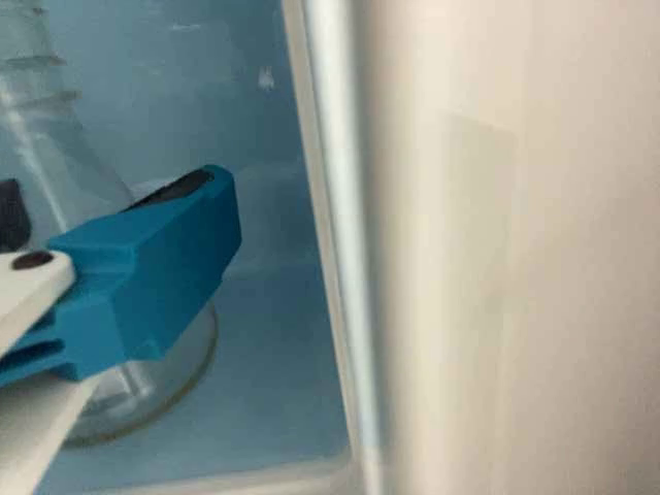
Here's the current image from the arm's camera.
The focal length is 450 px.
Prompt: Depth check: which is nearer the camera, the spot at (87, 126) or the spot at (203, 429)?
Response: The spot at (203, 429).

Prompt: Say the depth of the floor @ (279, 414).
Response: 15 cm.

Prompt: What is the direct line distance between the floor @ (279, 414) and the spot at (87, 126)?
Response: 16 cm.

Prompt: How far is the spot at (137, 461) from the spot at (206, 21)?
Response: 17 cm.

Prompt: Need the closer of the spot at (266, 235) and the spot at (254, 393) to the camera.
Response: The spot at (254, 393).

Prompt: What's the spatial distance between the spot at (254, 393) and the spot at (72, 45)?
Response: 17 cm.

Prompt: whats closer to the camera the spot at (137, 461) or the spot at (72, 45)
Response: The spot at (137, 461).

